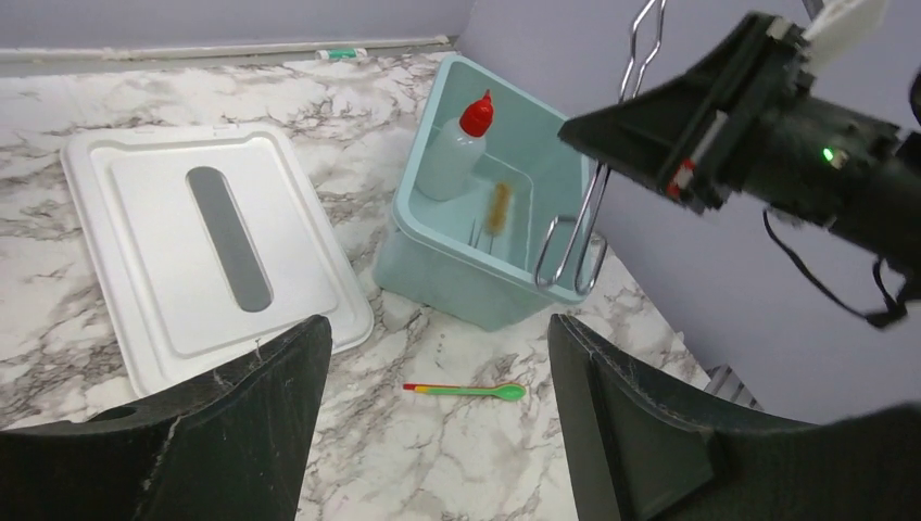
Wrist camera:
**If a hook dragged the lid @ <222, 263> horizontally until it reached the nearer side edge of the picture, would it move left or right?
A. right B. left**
B

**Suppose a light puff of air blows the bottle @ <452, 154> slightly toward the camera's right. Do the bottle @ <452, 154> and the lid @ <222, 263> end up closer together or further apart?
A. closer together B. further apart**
B

